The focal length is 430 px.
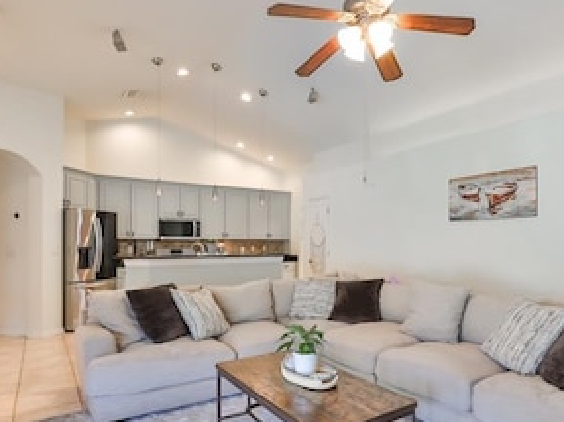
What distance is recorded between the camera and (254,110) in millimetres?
6486

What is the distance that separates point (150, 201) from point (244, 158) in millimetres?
2020

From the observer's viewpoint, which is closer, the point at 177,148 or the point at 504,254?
the point at 504,254

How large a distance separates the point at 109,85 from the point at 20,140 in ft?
3.92

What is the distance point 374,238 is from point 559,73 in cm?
287

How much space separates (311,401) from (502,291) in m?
2.92

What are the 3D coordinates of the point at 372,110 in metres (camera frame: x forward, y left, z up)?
(5.59, -1.22, 1.26)

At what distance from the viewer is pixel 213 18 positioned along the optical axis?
13.5ft

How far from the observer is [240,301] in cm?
392

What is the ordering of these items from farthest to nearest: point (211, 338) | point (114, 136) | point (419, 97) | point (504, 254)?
1. point (114, 136)
2. point (419, 97)
3. point (504, 254)
4. point (211, 338)

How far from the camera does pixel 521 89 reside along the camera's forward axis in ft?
13.5

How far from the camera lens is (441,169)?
484 centimetres

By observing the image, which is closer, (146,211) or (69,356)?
(69,356)

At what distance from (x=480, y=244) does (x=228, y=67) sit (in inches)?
136

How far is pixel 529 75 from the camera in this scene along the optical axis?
3969mm

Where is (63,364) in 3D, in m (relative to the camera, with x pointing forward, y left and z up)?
(4.39, 2.10, -1.54)

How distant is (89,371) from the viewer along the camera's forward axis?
285 centimetres

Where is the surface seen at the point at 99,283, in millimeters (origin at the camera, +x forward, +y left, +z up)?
(6281, 2491, -1060)

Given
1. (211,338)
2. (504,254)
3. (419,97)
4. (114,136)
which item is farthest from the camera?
(114,136)

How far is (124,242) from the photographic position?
7595 mm

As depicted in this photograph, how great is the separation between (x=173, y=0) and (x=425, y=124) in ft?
10.1

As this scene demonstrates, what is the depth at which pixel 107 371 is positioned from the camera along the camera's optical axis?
283 centimetres

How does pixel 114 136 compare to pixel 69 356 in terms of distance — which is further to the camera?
pixel 114 136
